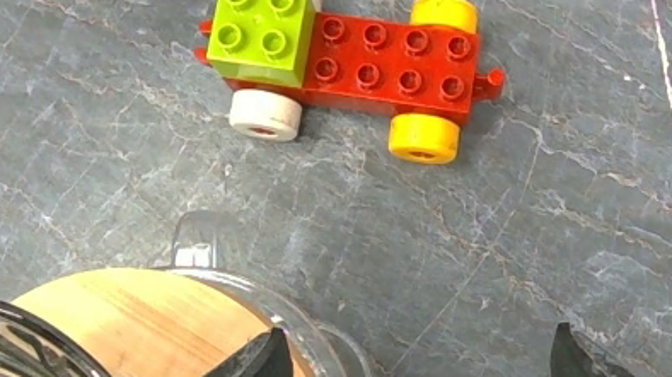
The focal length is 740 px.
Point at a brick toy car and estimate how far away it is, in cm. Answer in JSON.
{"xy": [297, 57], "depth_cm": 26.5}
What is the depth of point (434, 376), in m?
0.295
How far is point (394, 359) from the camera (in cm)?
29.6
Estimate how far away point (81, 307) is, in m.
0.197
